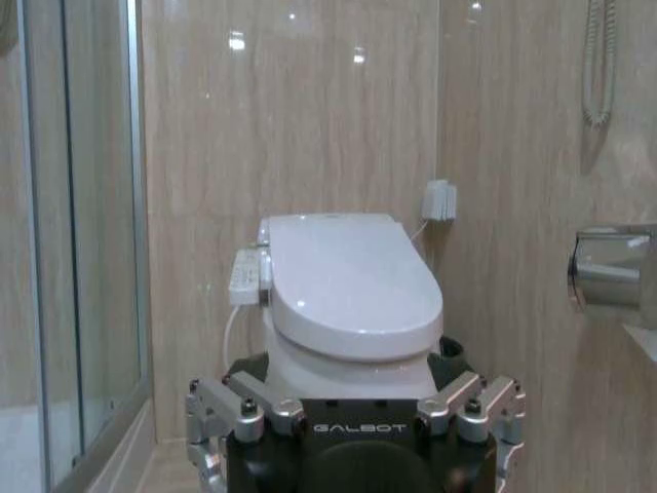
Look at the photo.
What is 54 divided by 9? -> 54 divided by 9 is 6.
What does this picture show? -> It shows a bathroom with a white toilet, a glass shower screen and beige walls, with part of a robot gripper at the bottom edge.
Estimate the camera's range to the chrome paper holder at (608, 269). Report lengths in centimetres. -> 56.9 centimeters
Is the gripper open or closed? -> It looks open.
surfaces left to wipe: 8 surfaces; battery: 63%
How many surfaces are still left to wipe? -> There are 8 surfaces left to wipe.
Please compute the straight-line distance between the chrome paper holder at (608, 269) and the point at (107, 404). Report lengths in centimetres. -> 121.2 centimeters
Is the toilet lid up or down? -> The toilet lid is down.
